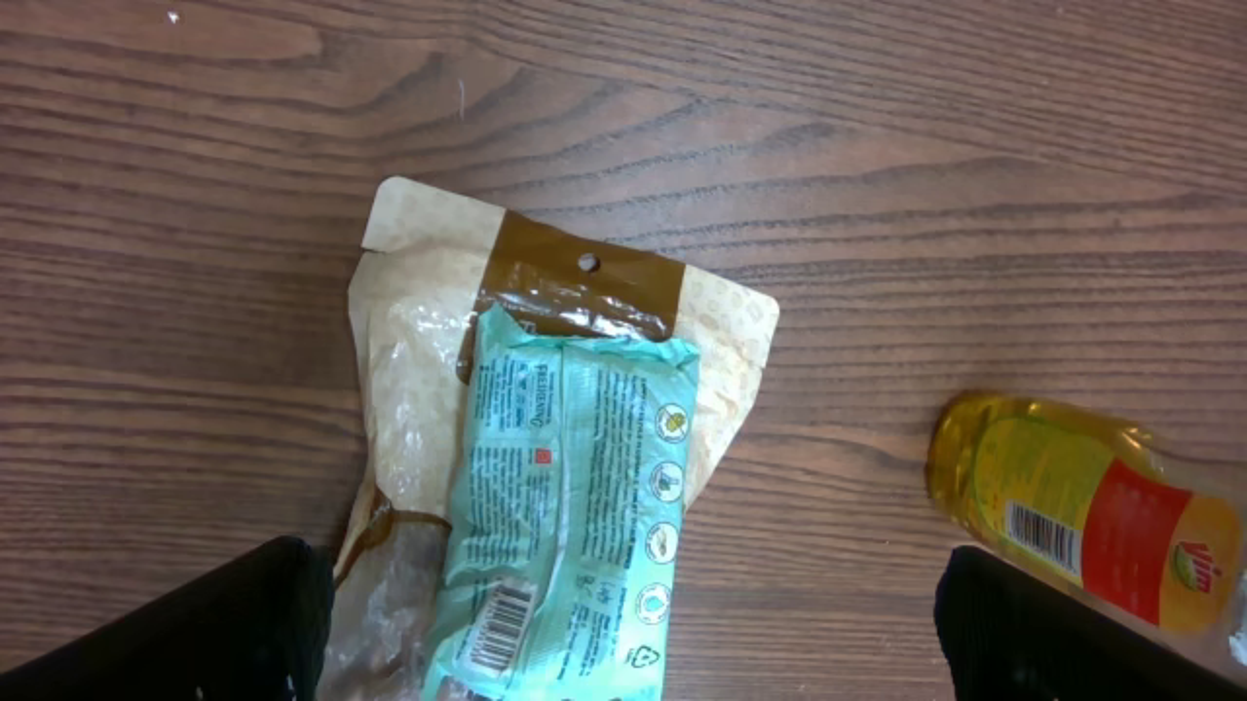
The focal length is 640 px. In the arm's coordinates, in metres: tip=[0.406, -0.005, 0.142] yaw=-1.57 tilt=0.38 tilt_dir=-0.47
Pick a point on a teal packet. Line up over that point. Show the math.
Teal packet: pixel (577, 425)
Going straight down, the gripper lands at: (562, 417)
Error right in the picture ≈ 0.004 m
Error up in the picture ≈ -0.003 m
Picture right, in the arm's axes = (cos(yaw), sin(yaw)) = (cos(-1.57), sin(-1.57)) = (0.001, -1.000)
Picture up, in the arm's axes = (-sin(yaw), cos(yaw)) = (1.000, 0.001)
Move = error right × picture right + error up × picture up = 0.004 × (0.001, -1.000) + (-0.003) × (1.000, 0.001) = (-0.003, -0.004) m
Goal = tip + move = (0.406, -0.005) + (-0.003, -0.004) = (0.403, -0.009) m
Distance to move = √((-0.003)² + (-0.004)²) = 0.005 m
Already lined up (within 0.02 m)? 0.005 < 0.02, so yes
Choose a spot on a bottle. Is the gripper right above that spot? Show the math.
Bottle: pixel (1055, 479)
Going straight down, the gripper lands at: (562, 417)
Error right in the picture ≈ 0.172 m
Error up in the picture ≈ -0.025 m
Picture right, in the arm's axes = (cos(yaw), sin(yaw)) = (cos(-1.57), sin(-1.57)) = (0.001, -1.000)
Picture up, in the arm's axes = (-sin(yaw), cos(yaw)) = (1.000, 0.001)
Move = error right × picture right + error up × picture up = 0.172 × (0.001, -1.000) + (-0.025) × (1.000, 0.001) = (-0.025, -0.172) m
Goal = tip + move = (0.406, -0.005) + (-0.025, -0.172) = (0.381, -0.177) m
Distance to move = √((-0.025)² + (-0.172)²) = 0.174 m
Lined up (within 0.02 m)? 0.174 ≥ 0.02, so no
